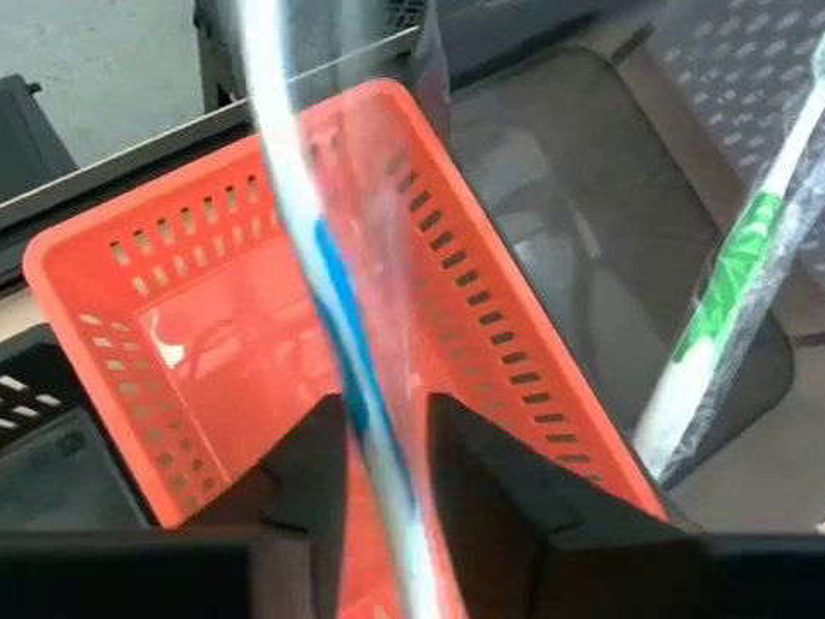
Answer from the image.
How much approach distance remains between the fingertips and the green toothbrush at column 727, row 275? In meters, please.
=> 0.077 m
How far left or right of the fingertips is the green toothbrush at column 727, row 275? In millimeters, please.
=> 118 mm to the right
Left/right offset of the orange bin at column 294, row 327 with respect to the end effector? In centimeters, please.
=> 2.4 cm to the left
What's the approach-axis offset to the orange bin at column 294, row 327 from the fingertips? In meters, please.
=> 0.087 m
